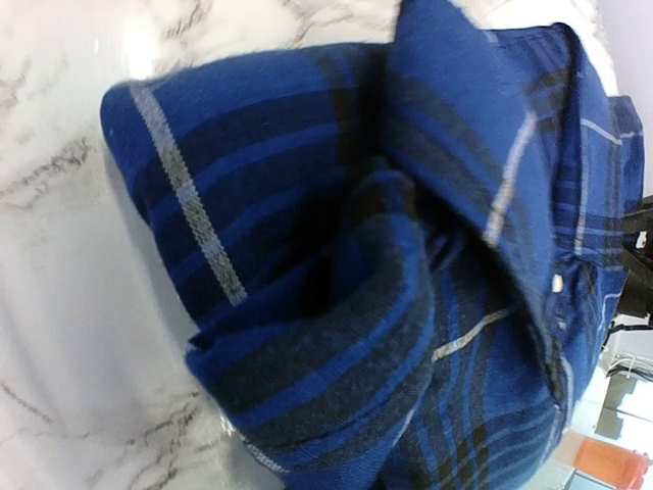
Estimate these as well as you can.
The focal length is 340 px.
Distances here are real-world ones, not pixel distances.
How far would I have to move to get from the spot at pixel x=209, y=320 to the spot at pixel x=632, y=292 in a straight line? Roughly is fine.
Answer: About 48 centimeters.
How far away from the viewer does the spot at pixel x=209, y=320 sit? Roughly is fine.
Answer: About 6 centimeters.
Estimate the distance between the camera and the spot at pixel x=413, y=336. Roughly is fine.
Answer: About 6 centimeters.
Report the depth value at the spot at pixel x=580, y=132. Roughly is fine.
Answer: About 12 centimeters.
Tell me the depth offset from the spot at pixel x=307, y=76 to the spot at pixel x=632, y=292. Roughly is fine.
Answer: About 25 centimeters.
